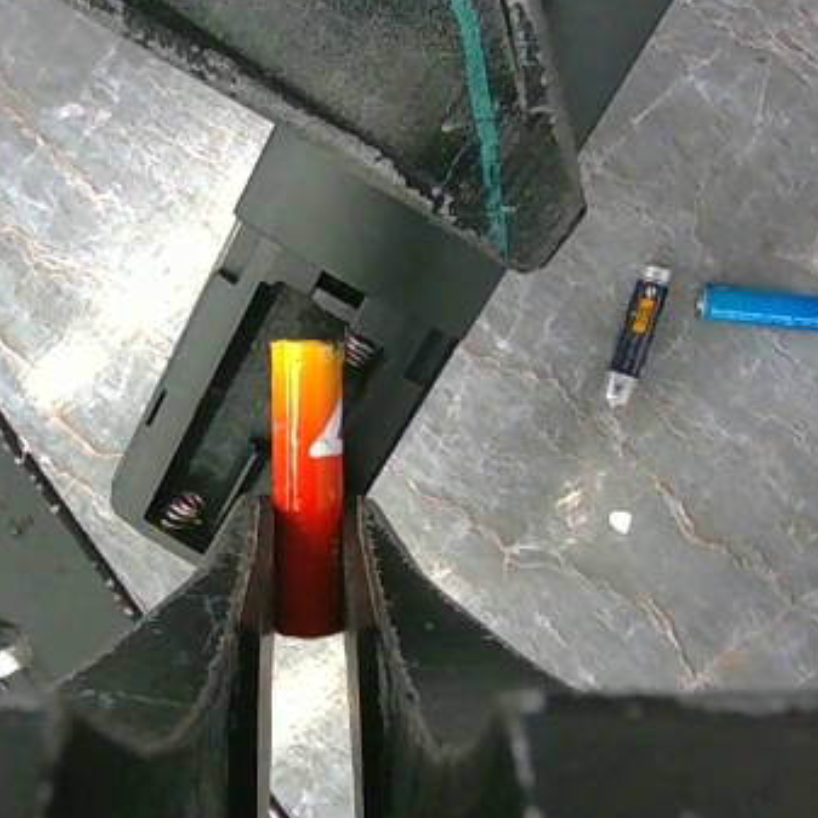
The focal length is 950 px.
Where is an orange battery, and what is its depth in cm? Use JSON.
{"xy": [307, 367], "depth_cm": 13.5}
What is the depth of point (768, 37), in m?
0.276
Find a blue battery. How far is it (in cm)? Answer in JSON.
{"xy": [722, 302], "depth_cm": 27.5}
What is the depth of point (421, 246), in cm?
13.1
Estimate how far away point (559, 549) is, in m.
0.299
